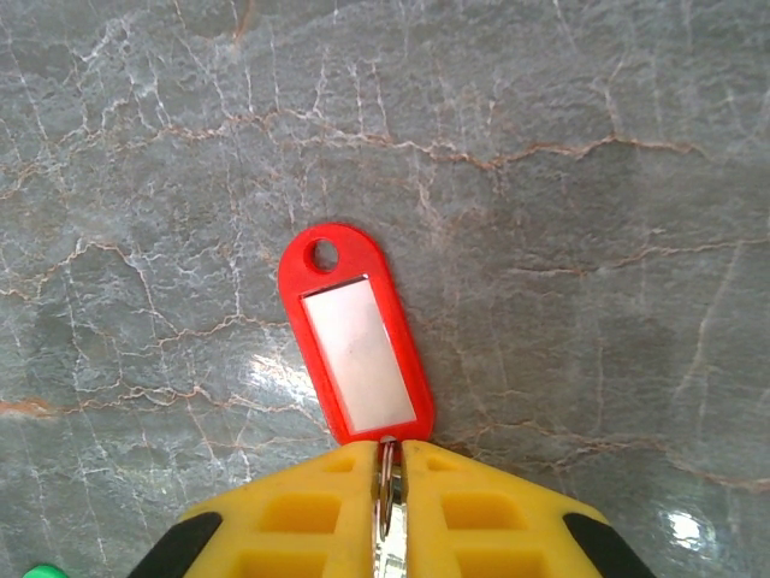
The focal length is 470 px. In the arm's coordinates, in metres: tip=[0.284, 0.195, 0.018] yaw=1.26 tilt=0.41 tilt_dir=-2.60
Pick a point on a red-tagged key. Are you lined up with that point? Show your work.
Red-tagged key: at (341, 300)
Where the gripper would land: (397, 452)
Offset right in the picture: about -0.010 m
Offset up in the picture: about 0.032 m
Picture right, in the arm's axes = (cos(yaw), sin(yaw)) = (cos(1.26), sin(1.26)) = (0.306, 0.952)
Picture up, in the arm's axes = (-sin(yaw), cos(yaw)) = (-0.952, 0.306)
Move = offset right * picture right + offset up * picture up = -0.010 * (0.306, 0.952) + 0.032 * (-0.952, 0.306) = (-0.034, 0.000) m
New position = tip + move = (0.284, 0.195) + (-0.034, 0.000) = (0.250, 0.195) m
Length of the move = sqrt((-0.034)^2 + 0.000^2) = 0.034 m
Lined up (within 0.02 m)? 0.034 >= 0.02, so no
